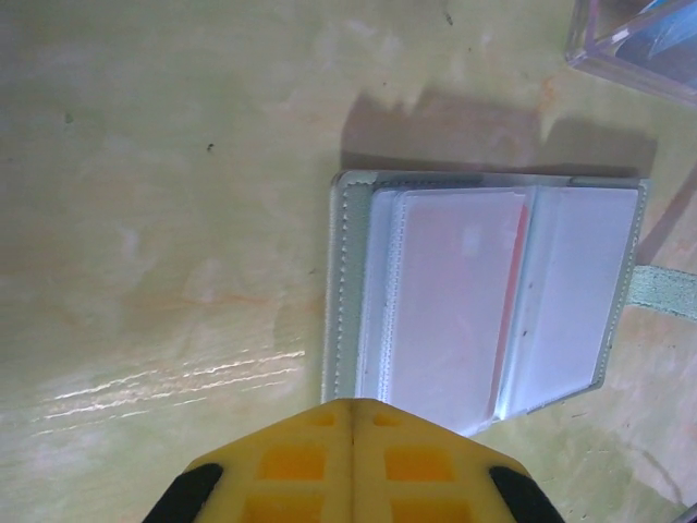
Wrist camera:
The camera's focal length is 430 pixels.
Give me the direct distance from the red-orange card seen at [463, 294] to point [222, 161].
Looks like 86 mm.

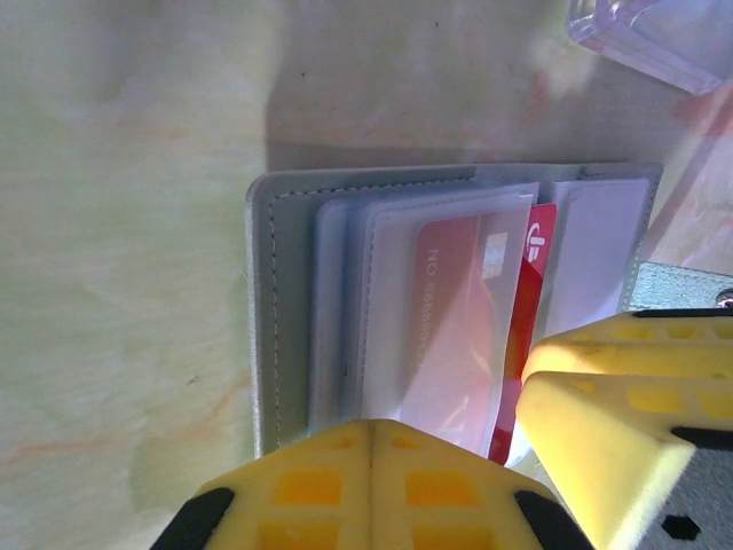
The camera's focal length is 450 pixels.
Give me the direct distance from point [81, 198] to the grey-blue card holder seen at [281, 309].
Looks like 34 mm.

